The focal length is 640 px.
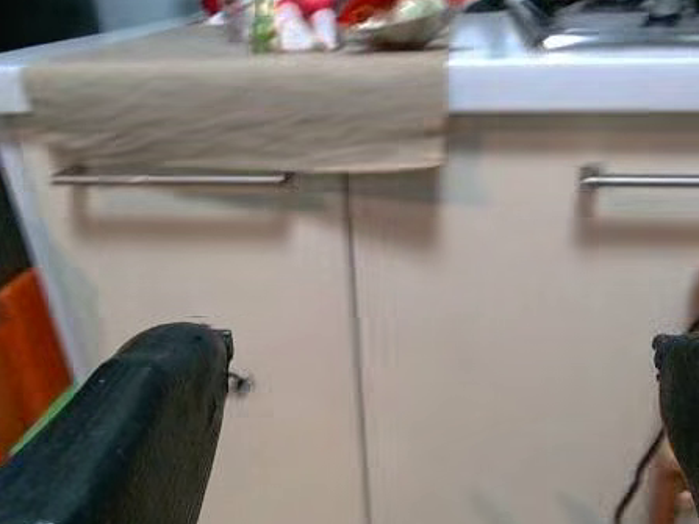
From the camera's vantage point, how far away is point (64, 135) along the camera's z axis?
1.657 ft

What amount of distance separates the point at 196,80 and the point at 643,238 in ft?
1.19

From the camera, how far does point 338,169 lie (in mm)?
477

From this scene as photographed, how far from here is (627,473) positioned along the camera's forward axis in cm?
59.8

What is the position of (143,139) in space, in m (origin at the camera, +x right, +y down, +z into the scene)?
(-0.156, -0.092, 0.495)

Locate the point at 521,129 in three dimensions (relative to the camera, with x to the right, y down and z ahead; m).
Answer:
(0.127, -0.098, 0.460)

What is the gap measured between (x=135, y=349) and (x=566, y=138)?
1.420ft

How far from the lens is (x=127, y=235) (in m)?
0.56

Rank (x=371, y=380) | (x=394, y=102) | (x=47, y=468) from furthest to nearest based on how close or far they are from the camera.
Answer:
(x=371, y=380) → (x=394, y=102) → (x=47, y=468)

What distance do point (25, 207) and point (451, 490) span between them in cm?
48.2

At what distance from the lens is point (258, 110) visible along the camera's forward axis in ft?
1.52

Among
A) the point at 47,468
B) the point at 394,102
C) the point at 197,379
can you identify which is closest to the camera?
the point at 47,468

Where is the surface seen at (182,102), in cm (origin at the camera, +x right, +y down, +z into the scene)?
(-12.1, -11.6, 47.3)

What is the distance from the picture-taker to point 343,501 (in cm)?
67.1

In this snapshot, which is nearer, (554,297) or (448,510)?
(554,297)

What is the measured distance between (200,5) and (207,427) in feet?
3.12

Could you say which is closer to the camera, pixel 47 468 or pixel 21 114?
pixel 47 468

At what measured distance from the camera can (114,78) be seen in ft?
1.55

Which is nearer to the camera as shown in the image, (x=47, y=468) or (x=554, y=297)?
(x=47, y=468)

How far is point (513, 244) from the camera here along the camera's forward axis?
50.7 cm

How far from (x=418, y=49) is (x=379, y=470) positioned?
0.41 meters

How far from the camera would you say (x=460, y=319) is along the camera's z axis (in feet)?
1.79

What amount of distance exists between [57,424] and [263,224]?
0.47 m
